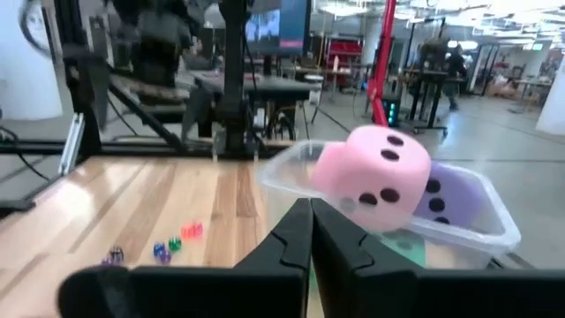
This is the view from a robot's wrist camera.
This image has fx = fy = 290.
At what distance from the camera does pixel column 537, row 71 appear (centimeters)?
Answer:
~515.0 cm.
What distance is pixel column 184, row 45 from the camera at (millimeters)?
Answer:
~361 mm.
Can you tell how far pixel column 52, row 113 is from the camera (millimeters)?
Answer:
~3560 mm.
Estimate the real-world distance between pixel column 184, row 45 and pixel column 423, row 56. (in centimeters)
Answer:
~449.5 cm.
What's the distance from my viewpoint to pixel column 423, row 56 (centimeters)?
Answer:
~408.1 cm.
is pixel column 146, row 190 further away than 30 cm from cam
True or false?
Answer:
True.
